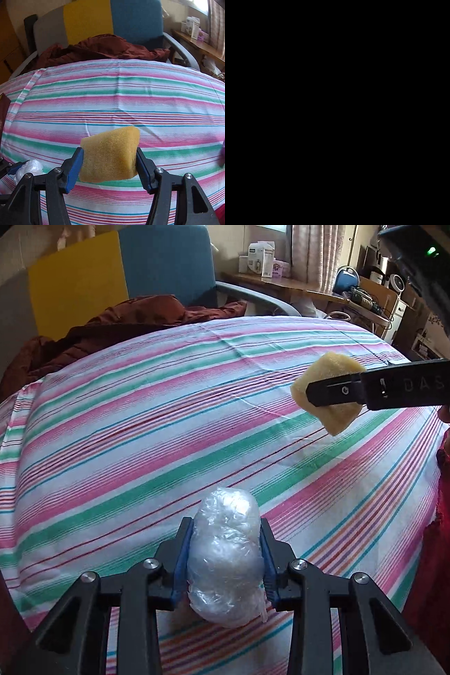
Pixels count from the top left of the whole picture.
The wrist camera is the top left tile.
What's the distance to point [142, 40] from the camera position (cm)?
roughly 64.1 cm

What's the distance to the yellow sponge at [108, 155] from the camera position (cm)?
roughly 9.7 cm

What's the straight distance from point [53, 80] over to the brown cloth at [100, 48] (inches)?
roughly 9.2 in

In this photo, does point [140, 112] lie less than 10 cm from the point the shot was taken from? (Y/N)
N

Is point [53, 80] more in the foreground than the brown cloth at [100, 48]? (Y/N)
Y

